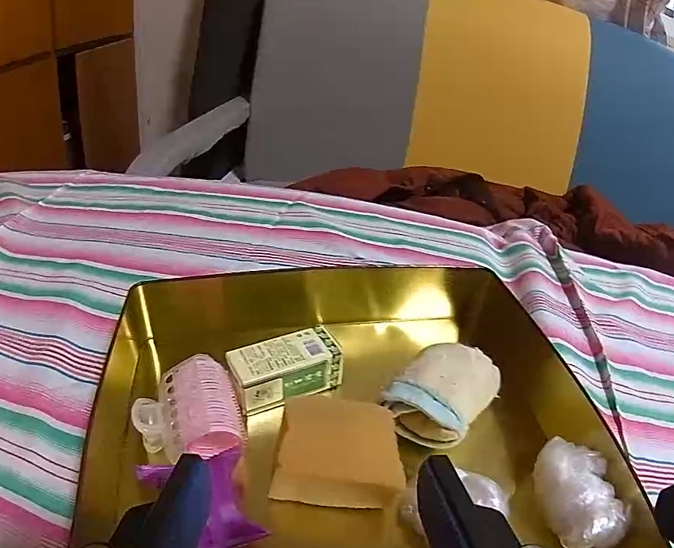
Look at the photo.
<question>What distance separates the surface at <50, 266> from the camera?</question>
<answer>Roughly 41.5cm</answer>
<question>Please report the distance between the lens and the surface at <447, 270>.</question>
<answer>Roughly 35.9cm</answer>
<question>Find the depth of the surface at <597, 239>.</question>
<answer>Roughly 74.4cm</answer>
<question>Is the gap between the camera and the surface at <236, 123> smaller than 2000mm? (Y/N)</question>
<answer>Y</answer>
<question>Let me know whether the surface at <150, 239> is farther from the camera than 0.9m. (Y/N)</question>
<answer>N</answer>
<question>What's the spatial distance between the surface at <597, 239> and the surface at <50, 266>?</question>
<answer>Roughly 81.8cm</answer>
